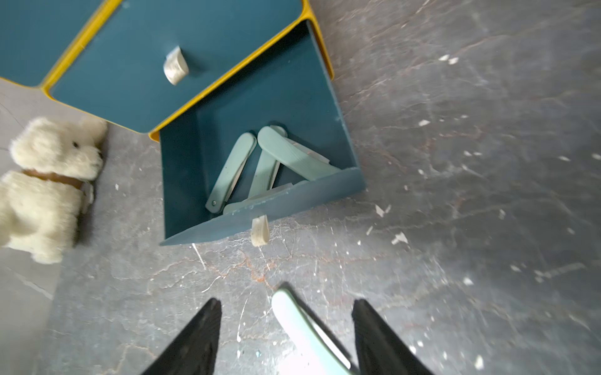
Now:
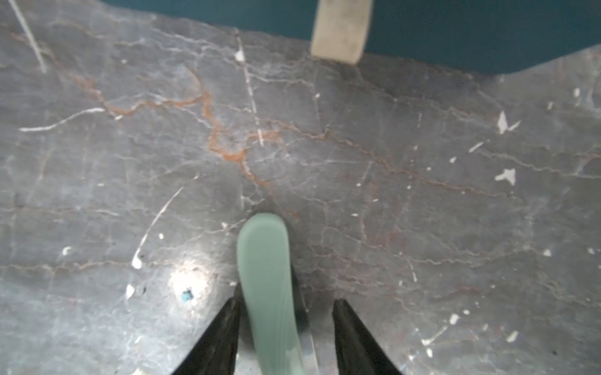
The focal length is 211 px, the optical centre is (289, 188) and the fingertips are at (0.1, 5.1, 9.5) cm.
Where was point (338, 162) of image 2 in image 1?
[301, 266]
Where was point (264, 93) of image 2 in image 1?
[265, 248]
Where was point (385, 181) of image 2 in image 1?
[327, 268]
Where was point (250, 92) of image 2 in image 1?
[260, 250]
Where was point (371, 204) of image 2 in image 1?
[324, 283]
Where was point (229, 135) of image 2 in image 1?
[257, 270]
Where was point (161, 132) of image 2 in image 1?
[237, 278]
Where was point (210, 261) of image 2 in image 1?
[263, 332]
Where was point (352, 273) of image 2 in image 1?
[329, 326]
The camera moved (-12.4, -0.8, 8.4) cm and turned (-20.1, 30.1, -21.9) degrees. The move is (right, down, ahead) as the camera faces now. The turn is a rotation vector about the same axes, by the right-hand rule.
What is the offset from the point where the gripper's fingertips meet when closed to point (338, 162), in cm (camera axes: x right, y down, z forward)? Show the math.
Match in image 1: (301, 266)
Lens distortion: small
Without the rotation = (301, 266) rotated by (20.1, -30.1, 21.9) degrees = (168, 170)
Disparity in x = 168 - 338 = -170 px
Pixels from centre = 168 - 289 = -121 px
Depth = (focal length * move right - pixels from centre * move ahead) / disparity = (211 * (-12.4) - (-121) * 8.4) / (-170) = (-2616.4 - (-1016.4)) / (-170) = -1600 / (-170) = 9.4 cm
Right of the camera = (x - centre x) * depth / focal length = (338 - 289) * 9.4 / 211 = 2.2 cm
Down from the camera = (y - centre y) * depth / focal length = (162 - 188) * 9.4 / 211 = -1.2 cm
From the fingertips = (right, down, depth) - fingertips = (2.2, -1.2, 9.4) - (0.1, 5.1, 9.5) = (2.1, -6.3, -0.1) cm
Is that point where the fingertips would close? no
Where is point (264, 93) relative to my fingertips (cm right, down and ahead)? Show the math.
Match in image 1: (265, 248)
Lens distortion: small
Without the rotation = (265, 248) rotated by (20.1, -30.1, 21.9) degrees = (125, 137)
Disparity in x = 125 - 264 = -139 px
Pixels from centre = 125 - 289 = -164 px
Depth = (focal length * move right - pixels from centre * move ahead) / disparity = (211 * (-12.4) - (-164) * 8.4) / (-139) = (-2616.4 - (-1377.6)) / (-139) = -1238.8 / (-139) = 8.9 cm
Right of the camera ≈ -1.0 cm
Down from the camera ≈ -3.7 cm
From the fingertips = (right, down, depth) - fingertips = (-1.0, -3.7, 8.9) - (0.1, 5.1, 9.5) = (-1.1, -8.8, -0.6) cm
Is that point where the fingertips would close? no
